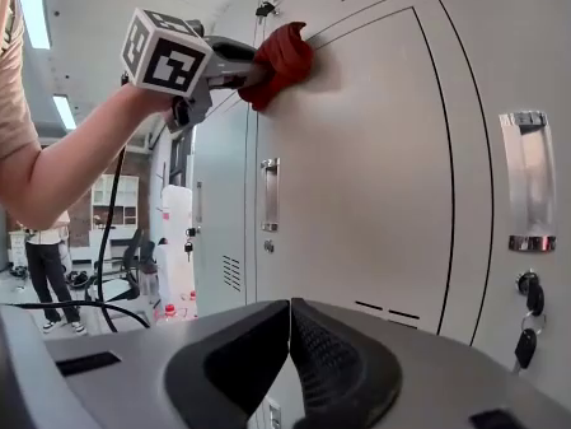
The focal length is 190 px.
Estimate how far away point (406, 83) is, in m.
0.149
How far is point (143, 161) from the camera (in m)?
3.575
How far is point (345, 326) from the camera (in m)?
0.075
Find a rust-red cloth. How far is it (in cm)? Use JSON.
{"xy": [285, 55], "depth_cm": 21.2}
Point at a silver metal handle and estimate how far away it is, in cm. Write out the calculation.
Pixel: (268, 166)
Opposite edges: (270, 159), (270, 231)
Apparent size = 231 - 159 = 72 px
Real size ~ 10.6 cm
Distance = focal length * real size / apparent size = 190 * 10.6 / 72 = 28.0 cm
